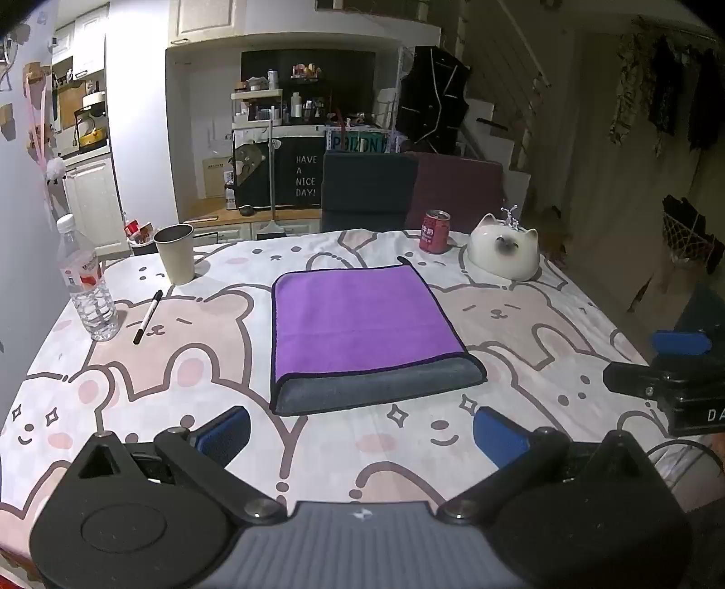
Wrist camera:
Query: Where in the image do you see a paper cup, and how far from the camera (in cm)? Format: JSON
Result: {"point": [176, 253], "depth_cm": 55}
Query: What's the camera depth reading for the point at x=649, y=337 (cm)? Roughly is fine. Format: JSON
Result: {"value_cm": 186}
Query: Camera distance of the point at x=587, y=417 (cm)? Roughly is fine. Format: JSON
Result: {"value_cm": 42}
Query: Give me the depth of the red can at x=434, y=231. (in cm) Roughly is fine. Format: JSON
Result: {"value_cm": 72}
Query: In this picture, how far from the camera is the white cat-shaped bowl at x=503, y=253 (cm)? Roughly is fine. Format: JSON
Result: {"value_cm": 68}
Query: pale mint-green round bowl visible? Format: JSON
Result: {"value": false}
